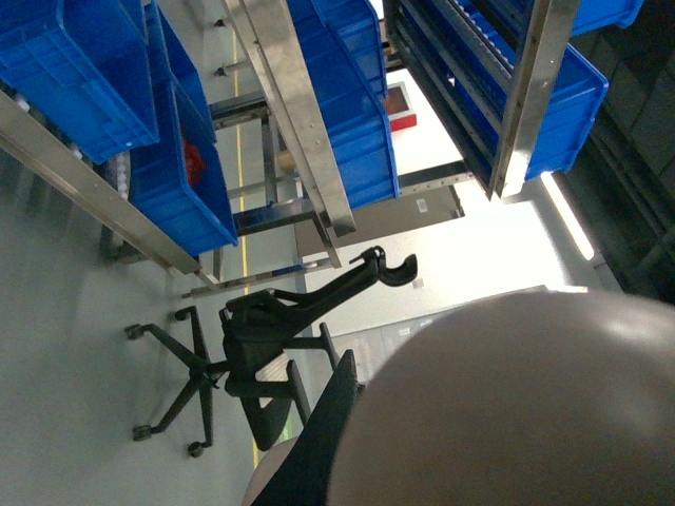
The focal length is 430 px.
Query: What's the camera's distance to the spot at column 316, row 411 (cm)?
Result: I'd say 10.2 centimeters.
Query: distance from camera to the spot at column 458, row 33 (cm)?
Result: It's 125.0 centimeters away.
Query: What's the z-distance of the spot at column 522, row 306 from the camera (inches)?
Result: Approximately 2.9 inches.
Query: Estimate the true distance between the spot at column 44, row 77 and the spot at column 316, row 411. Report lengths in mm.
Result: That's roughly 1045 millimeters.
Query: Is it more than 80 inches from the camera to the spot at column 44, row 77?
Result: no
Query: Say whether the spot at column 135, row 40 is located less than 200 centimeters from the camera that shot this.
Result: yes
